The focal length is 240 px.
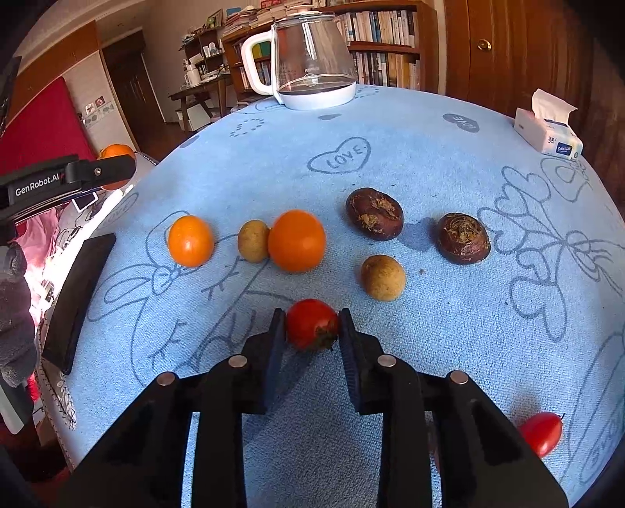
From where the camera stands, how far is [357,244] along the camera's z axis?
0.165 meters

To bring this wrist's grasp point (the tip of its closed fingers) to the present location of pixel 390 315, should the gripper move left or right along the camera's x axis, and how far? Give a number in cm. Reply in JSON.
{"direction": "right", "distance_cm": 4.5}

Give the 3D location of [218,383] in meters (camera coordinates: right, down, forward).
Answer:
(-0.028, 0.040, 0.063)

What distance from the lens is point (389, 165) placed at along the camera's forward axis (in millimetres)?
219

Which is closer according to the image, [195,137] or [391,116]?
[391,116]

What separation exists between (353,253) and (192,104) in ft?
10.756

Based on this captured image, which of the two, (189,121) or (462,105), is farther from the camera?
(189,121)

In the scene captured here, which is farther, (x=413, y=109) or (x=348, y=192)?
(x=413, y=109)

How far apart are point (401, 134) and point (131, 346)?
1.157ft

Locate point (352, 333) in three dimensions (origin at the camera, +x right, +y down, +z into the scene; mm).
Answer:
(18, 32, 95)

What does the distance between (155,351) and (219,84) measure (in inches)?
85.32

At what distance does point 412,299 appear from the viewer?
0.433ft

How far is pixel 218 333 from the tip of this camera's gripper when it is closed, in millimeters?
58

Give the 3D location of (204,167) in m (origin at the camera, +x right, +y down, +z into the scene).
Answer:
(-0.135, -0.112, 0.271)

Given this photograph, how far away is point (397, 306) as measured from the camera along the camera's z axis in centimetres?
13.1

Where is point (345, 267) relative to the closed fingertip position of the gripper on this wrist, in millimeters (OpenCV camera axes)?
(22, -29, 25)

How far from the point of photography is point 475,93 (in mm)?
789

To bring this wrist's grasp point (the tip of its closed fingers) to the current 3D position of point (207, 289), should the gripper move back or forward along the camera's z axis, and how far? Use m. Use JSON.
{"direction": "forward", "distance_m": 0.028}

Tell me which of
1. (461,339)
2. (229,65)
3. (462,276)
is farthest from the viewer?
(229,65)

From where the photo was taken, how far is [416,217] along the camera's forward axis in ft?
0.565

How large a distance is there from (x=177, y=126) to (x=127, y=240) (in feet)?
14.096

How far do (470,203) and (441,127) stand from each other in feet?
0.555

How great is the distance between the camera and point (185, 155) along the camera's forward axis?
30.6 centimetres

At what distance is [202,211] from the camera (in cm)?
21.7

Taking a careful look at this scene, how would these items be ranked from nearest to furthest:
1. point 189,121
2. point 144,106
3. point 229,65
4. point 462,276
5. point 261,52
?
point 462,276 < point 261,52 < point 229,65 < point 189,121 < point 144,106

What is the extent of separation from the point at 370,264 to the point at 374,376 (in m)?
0.070

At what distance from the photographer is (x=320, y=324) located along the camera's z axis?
0.364 ft
